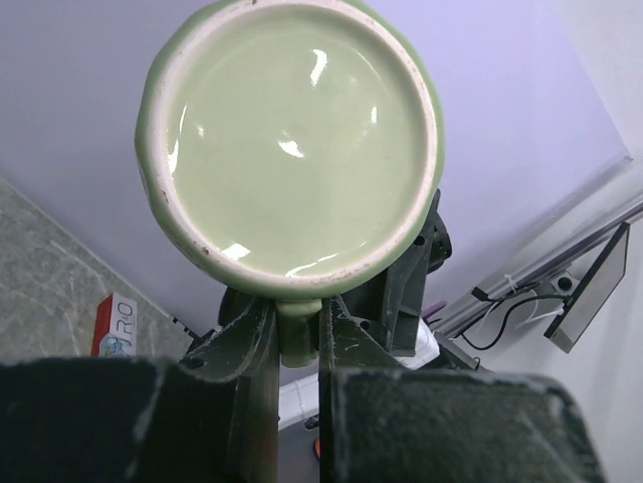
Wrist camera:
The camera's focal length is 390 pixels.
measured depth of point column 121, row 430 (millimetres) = 31
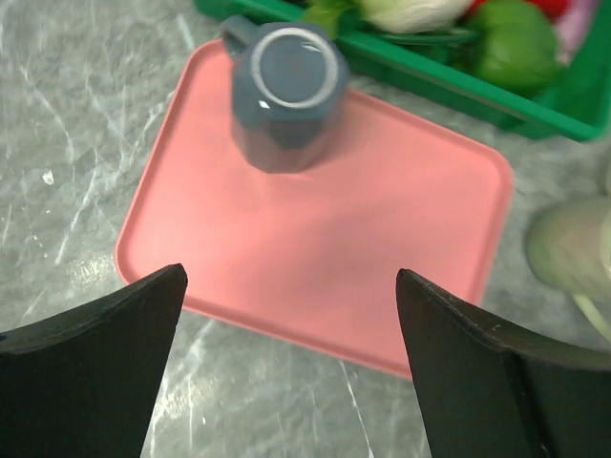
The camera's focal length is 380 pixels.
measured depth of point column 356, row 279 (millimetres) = 328
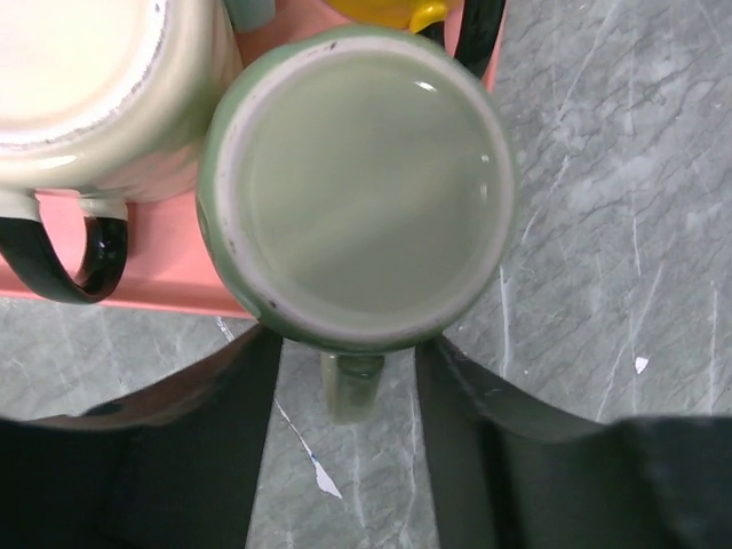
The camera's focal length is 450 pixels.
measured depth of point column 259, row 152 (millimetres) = 98
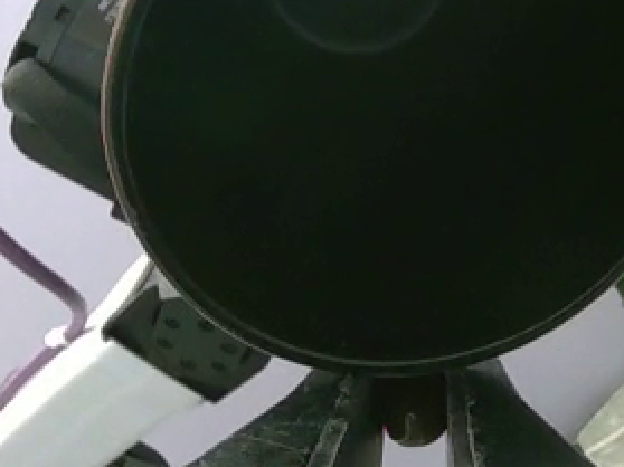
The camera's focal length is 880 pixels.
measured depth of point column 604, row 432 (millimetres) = 770
